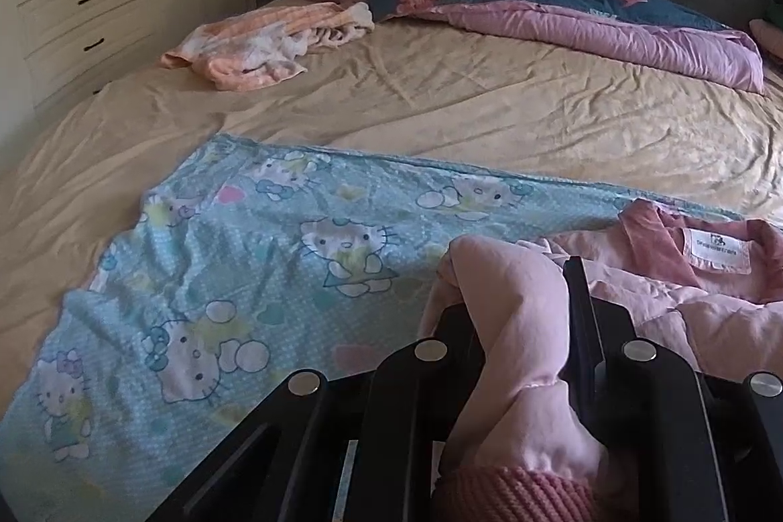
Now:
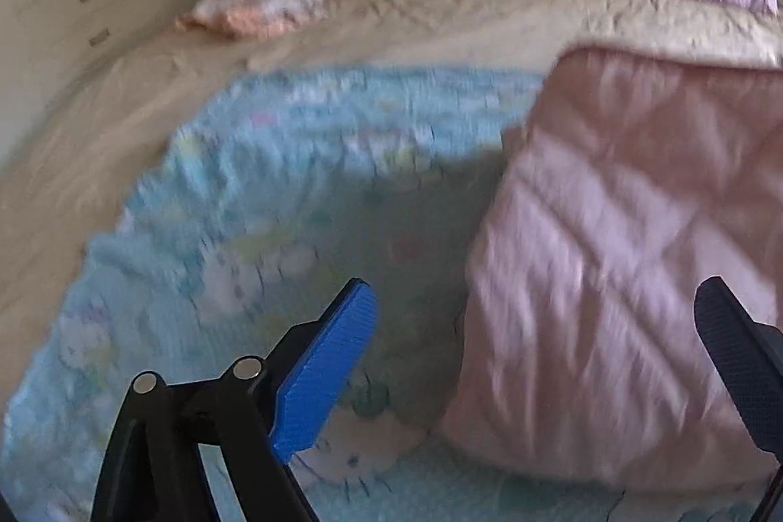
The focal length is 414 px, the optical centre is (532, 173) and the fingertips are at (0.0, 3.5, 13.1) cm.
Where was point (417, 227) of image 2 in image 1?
[361, 336]
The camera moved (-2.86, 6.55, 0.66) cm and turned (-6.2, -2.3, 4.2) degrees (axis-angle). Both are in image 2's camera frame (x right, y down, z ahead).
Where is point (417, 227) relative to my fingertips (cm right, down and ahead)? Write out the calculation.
In image 1: (361, 336)
Lens distortion: too large to triangulate
Estimated depth ~ 29.9 cm
Right of the camera ~ -8.5 cm
Down from the camera ~ 4.1 cm
From the fingertips = (right, down, depth) - fingertips = (-8.5, 4.1, 29.9) - (0.0, 3.5, 13.1) = (-8.5, 0.6, 16.8) cm
If I closed now, would that point be between the fingertips? no
